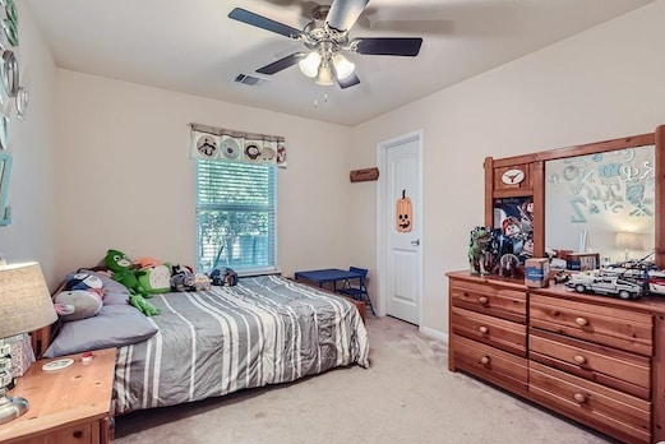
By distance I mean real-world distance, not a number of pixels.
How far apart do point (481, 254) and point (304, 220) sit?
2390mm

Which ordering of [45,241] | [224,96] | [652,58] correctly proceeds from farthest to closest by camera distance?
[224,96] > [45,241] > [652,58]

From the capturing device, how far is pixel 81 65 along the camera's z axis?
119 inches

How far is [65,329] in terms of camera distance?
6.43ft

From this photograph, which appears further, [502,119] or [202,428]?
[502,119]

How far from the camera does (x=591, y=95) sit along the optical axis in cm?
232

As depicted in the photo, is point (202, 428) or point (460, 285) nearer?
point (202, 428)

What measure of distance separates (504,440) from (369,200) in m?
3.08

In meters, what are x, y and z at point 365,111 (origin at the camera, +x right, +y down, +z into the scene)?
(0.41, -1.34, 4.14)

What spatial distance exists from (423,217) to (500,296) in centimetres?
141

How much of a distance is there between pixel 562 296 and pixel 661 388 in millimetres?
586

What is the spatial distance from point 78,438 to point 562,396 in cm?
242

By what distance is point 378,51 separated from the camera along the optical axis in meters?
2.10

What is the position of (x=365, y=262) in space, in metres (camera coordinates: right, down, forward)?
(0.45, 0.54, 4.63)

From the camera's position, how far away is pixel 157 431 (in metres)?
2.02

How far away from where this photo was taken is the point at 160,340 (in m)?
2.13

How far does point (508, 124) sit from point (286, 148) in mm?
2538

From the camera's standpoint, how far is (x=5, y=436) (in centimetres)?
104

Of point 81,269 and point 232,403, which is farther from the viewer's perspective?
point 81,269

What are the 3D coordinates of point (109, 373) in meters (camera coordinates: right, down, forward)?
(-0.98, 0.67, 1.53)

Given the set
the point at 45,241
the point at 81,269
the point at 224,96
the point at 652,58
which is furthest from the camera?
the point at 224,96

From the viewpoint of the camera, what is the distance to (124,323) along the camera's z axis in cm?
207

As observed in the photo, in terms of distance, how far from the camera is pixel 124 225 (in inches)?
135
